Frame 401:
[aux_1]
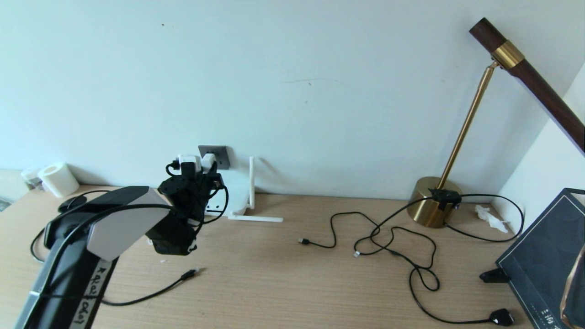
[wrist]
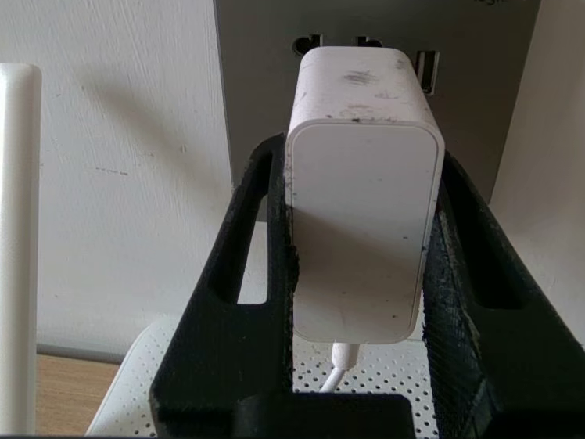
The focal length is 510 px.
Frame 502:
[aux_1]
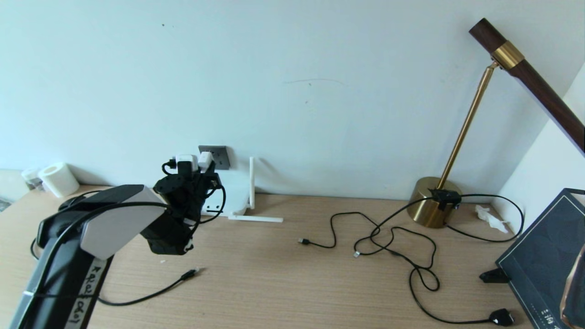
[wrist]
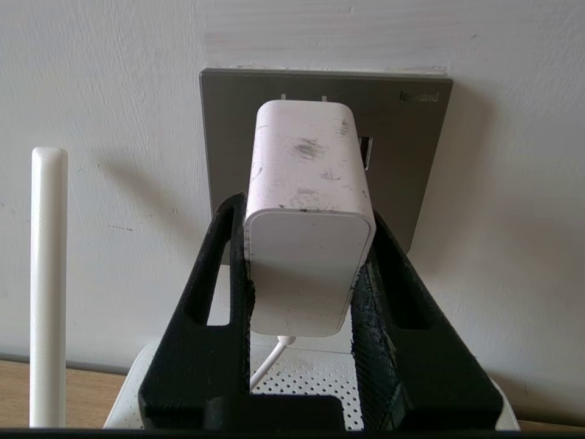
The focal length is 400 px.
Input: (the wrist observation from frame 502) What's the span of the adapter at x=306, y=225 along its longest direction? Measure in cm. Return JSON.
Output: {"value_cm": 7.0}
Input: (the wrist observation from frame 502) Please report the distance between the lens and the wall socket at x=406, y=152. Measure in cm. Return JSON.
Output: {"value_cm": 13.7}
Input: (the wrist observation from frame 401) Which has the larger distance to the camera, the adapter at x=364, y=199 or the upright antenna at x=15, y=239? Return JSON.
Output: {"value": "upright antenna"}
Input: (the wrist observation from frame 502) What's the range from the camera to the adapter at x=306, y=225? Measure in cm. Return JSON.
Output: {"value_cm": 9.1}
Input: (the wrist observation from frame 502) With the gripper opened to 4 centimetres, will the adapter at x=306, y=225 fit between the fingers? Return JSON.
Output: {"value": true}
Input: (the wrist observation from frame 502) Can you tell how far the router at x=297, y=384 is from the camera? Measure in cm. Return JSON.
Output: {"value_cm": 19.9}
